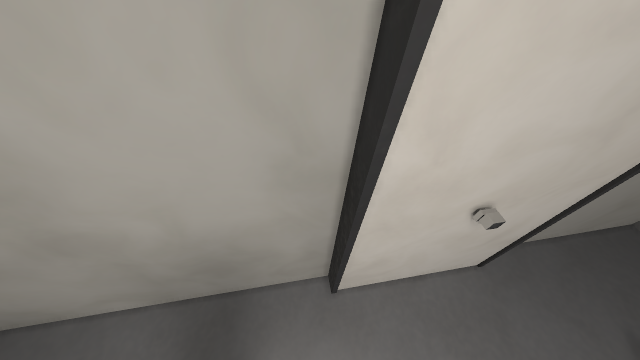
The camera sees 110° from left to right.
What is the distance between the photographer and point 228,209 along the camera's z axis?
36.77 inches

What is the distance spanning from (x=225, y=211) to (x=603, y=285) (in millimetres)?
3008

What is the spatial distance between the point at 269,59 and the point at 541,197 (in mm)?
1369

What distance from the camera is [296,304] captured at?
5.577 ft

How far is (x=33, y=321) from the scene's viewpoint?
150.4cm

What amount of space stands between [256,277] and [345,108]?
1.40 metres

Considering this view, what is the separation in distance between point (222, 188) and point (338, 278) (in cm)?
100.9

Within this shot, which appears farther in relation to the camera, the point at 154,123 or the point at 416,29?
the point at 154,123

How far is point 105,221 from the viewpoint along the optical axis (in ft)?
2.81

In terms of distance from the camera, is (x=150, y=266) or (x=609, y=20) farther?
(x=150, y=266)

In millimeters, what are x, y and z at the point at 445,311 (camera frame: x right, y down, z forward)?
(950, 996, 1710)

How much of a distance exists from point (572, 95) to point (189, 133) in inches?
41.52

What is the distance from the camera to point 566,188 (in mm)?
1064

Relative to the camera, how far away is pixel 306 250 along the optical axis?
1389 millimetres

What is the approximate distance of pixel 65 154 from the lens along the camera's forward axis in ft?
2.02

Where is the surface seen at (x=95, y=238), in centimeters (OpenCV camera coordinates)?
(-92.3, 24.1, 92.8)

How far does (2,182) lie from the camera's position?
0.65 meters

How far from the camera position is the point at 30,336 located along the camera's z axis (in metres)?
1.51

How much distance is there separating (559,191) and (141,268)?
213.2 centimetres

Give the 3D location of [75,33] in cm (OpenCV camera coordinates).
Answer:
(-46.5, -27.9, 42.9)

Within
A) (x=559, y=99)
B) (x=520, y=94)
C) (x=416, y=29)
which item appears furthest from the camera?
(x=559, y=99)

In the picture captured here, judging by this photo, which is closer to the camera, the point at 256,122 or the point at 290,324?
the point at 256,122

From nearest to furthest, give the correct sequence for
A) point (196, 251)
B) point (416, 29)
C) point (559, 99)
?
point (416, 29) → point (559, 99) → point (196, 251)
